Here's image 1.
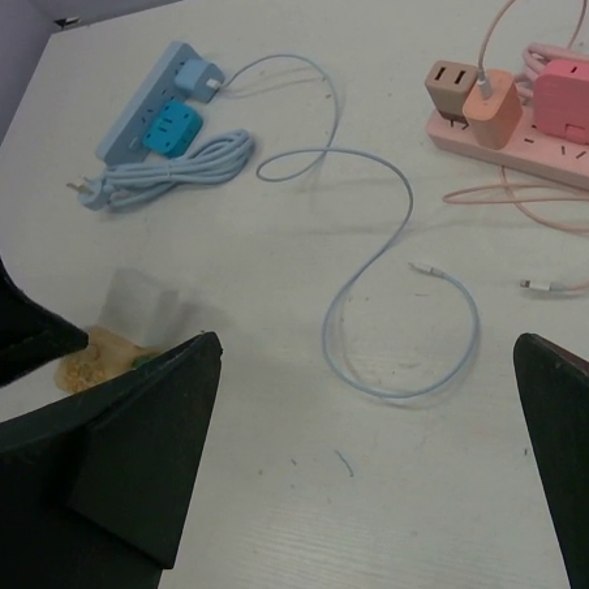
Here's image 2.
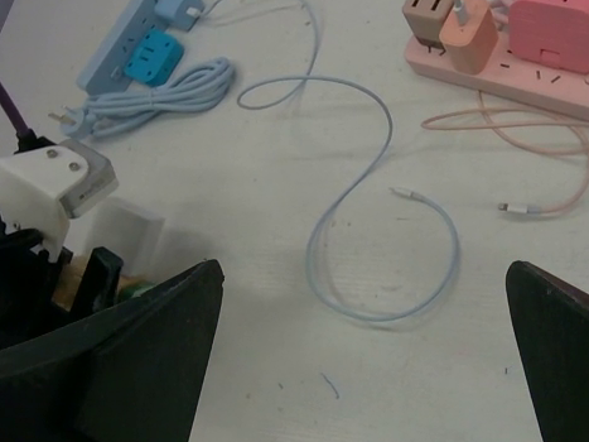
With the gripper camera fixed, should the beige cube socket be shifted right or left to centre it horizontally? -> left
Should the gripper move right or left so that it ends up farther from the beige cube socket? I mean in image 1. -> left
